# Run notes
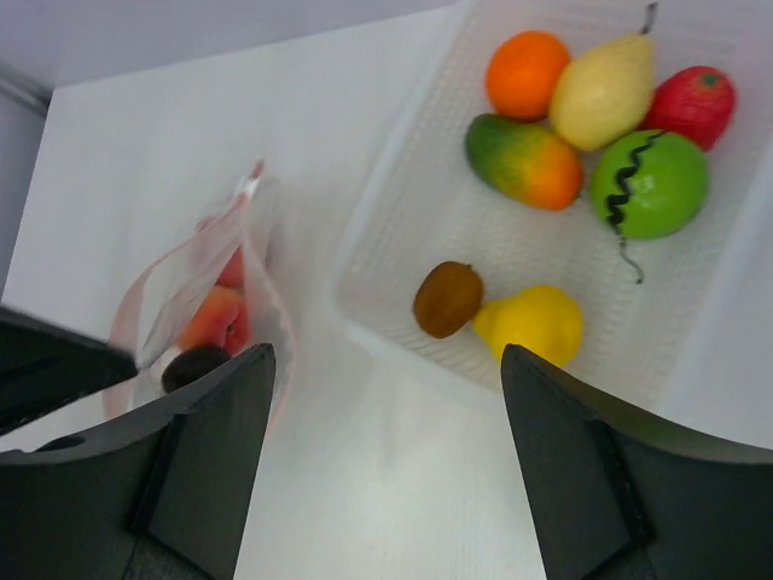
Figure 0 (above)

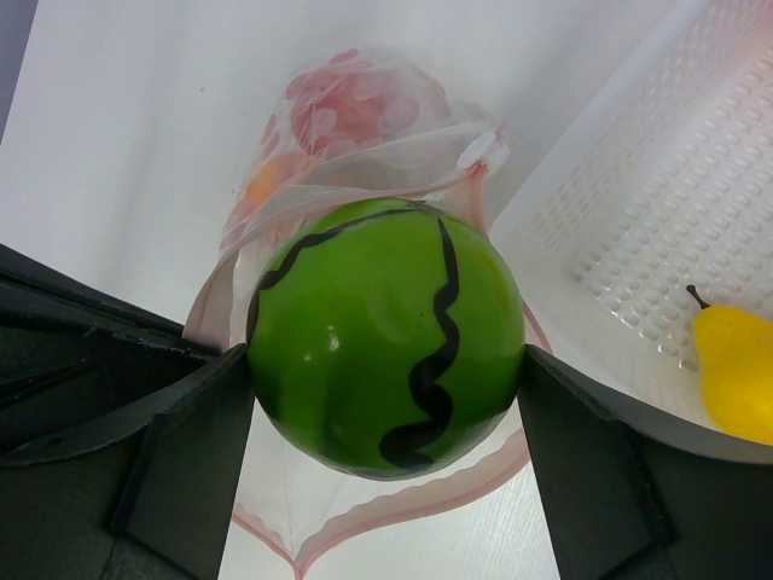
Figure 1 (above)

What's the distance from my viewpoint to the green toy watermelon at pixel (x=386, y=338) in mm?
About 108mm.

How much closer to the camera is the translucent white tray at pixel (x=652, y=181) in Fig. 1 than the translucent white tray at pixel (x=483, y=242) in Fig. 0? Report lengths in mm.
126mm.

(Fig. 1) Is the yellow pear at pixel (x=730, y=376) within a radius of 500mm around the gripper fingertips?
Yep.

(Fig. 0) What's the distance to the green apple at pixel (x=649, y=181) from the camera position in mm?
About 335mm.

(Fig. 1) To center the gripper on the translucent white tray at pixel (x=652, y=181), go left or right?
Right.

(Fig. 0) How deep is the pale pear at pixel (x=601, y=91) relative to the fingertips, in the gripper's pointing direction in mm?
About 263mm.

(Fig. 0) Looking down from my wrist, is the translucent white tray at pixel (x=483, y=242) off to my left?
Nope.

